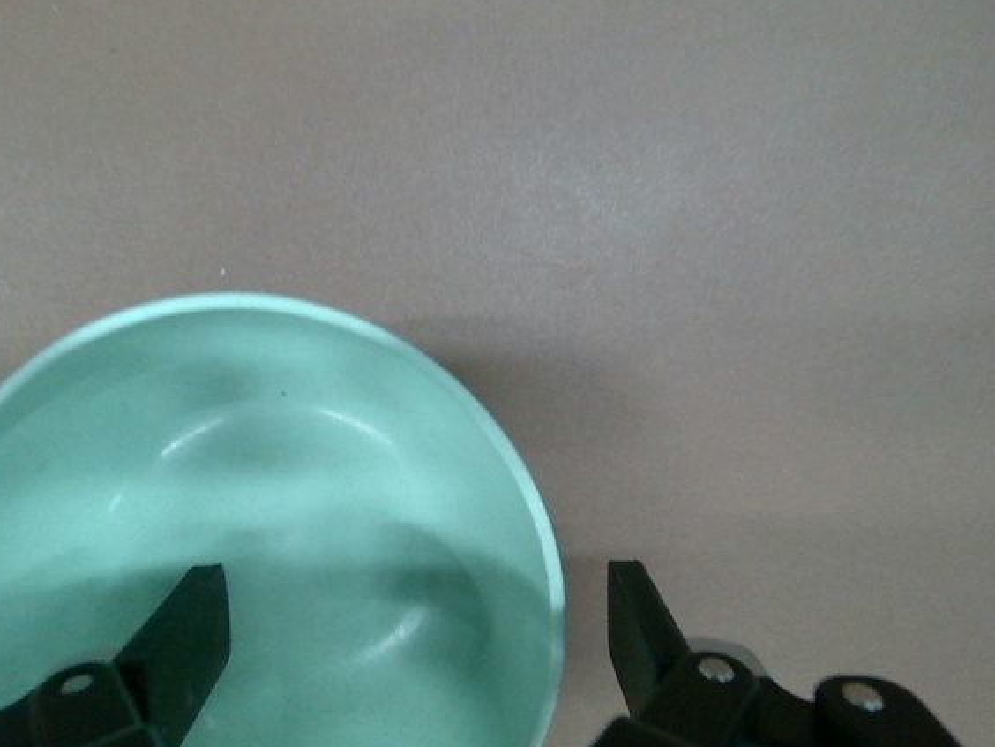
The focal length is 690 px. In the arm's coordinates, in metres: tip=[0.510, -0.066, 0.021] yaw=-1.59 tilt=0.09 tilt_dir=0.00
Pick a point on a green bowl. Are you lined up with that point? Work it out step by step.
Green bowl: pixel (265, 435)
Where the gripper would land: (421, 559)
Offset right in the image: about -0.040 m
Offset up in the image: about 0.032 m
Image right, in the arm's axes = (cos(yaw), sin(yaw)) = (cos(-1.59), sin(-1.59)) = (-0.019, -1.000)
Image up, in the arm's axes = (-sin(yaw), cos(yaw)) = (1.000, -0.019)
Move = offset right * image right + offset up * image up = -0.040 * (-0.019, -1.000) + 0.032 * (1.000, -0.019) = (0.033, 0.039) m
Target = tip + move = (0.510, -0.066) + (0.033, 0.039) = (0.543, -0.027) m
Length of the move = sqrt(0.033^2 + 0.039^2) = 0.051 m
Lined up (within 0.02 m)? 0.051 >= 0.02, so no
